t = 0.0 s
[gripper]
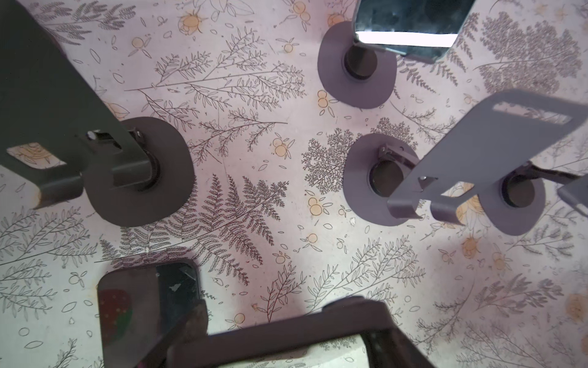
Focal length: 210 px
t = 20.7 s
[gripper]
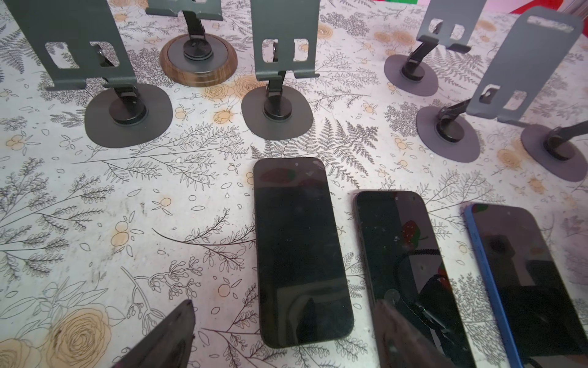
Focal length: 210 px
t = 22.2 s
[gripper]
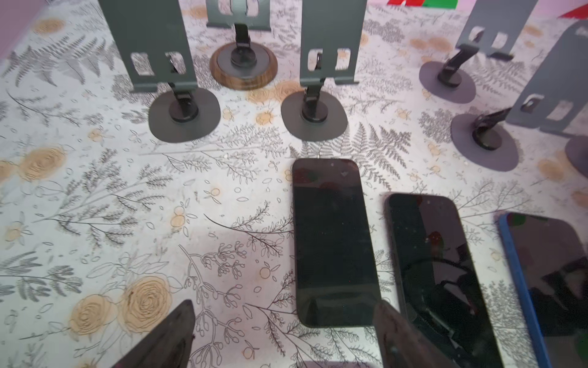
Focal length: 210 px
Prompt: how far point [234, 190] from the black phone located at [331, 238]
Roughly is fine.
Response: about 11cm

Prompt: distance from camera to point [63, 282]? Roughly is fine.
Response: about 17cm

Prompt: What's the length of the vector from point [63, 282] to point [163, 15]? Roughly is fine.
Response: about 22cm

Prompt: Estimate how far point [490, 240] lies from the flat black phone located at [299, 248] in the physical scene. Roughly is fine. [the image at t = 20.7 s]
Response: about 19cm

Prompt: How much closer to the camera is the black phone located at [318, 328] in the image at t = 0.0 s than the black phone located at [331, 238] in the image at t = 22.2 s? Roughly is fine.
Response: 13cm

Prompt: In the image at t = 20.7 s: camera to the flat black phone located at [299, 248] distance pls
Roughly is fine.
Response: about 17cm

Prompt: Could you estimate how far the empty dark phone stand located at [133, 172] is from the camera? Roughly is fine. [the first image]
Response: about 12cm

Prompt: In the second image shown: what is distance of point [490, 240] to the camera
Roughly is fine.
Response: about 20cm

